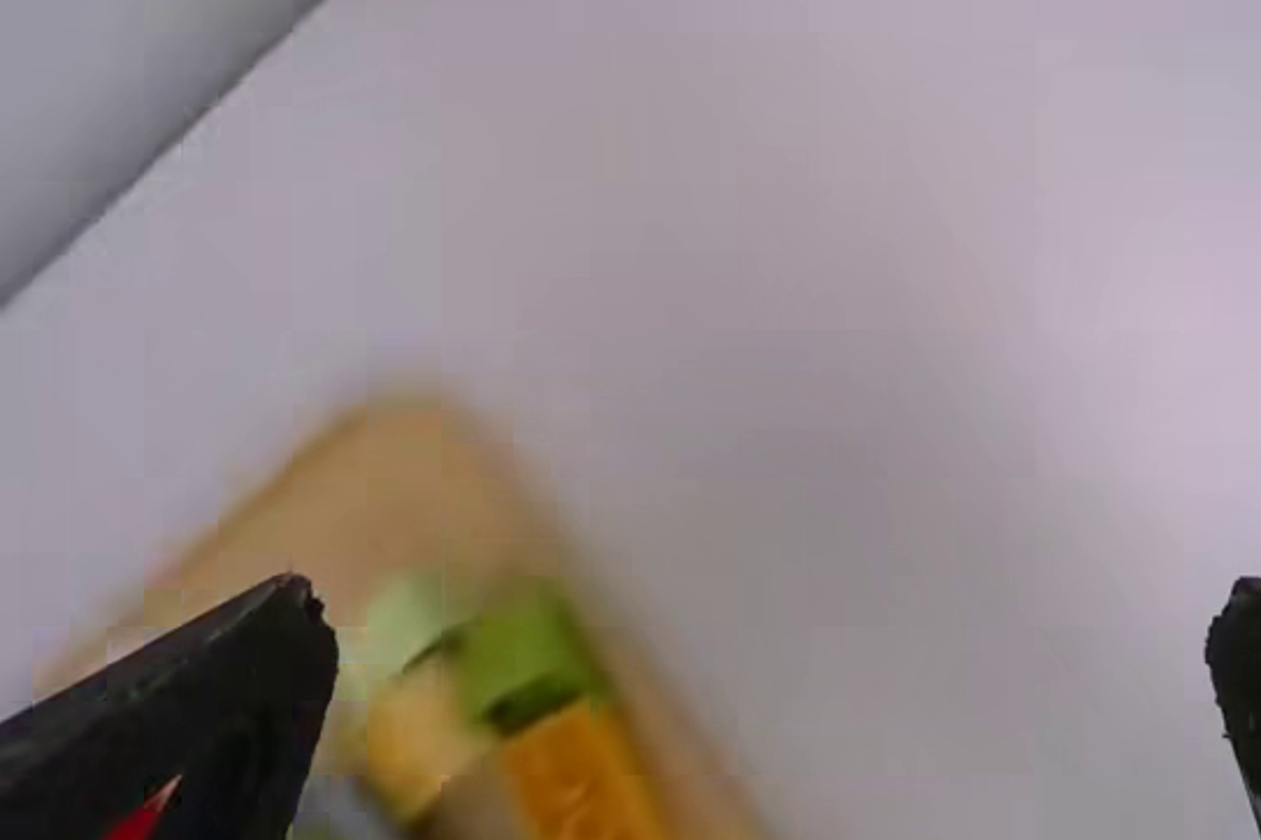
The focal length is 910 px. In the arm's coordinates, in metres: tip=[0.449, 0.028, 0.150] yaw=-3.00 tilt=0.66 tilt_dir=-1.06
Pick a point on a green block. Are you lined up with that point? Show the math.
Green block: at (528, 653)
Where the gripper would land if lowered vertically: (926, 511)
Gap right in the image ≈ -0.111 m
Gap up in the image ≈ -0.041 m
Image right, in the arm's axes = (cos(yaw), sin(yaw)) = (cos(-3.00), sin(-3.00)) = (-0.990, -0.141)
Image up, in the arm's axes = (-sin(yaw), cos(yaw)) = (0.141, -0.990)
Move = gap right · image right + gap up · image up = -0.111 · (-0.990, -0.141) + (-0.041) · (0.141, -0.990) = (0.104, 0.056) m
Goal = tip + move = (0.449, 0.028) + (0.104, 0.056) = (0.553, 0.084) m
Distance to move = √(0.104² + 0.056²) = 0.118 m
Lined up (within 0.02 m)? 0.118 ≥ 0.02, so no
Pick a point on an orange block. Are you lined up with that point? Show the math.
Orange block: at (586, 776)
Where the gripper would land if lowered vertically: (926, 511)
Gap right in the image ≈ -0.093 m
Gap up in the image ≈ -0.074 m
Image right, in the arm's axes = (cos(yaw), sin(yaw)) = (cos(-3.00), sin(-3.00)) = (-0.990, -0.141)
Image up, in the arm's axes = (-sin(yaw), cos(yaw)) = (0.141, -0.990)
Move = gap right · image right + gap up · image up = -0.093 · (-0.990, -0.141) + (-0.074) · (0.141, -0.990) = (0.082, 0.086) m
Goal = tip + move = (0.449, 0.028) + (0.082, 0.086) = (0.531, 0.114) m
Distance to move = √(0.082² + 0.086²) = 0.119 m
Lined up (within 0.02 m)? 0.119 ≥ 0.02, so no
